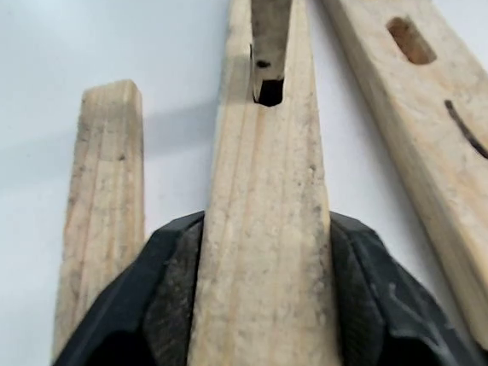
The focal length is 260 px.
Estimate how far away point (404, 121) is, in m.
0.10
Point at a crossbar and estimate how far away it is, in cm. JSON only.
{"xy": [272, 2], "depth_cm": 6.4}
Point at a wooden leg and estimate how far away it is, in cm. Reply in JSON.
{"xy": [264, 182], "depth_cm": 8.7}
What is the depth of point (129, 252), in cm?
9.1
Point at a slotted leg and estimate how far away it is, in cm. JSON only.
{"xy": [421, 106], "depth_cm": 9.8}
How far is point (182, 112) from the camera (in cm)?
13.3
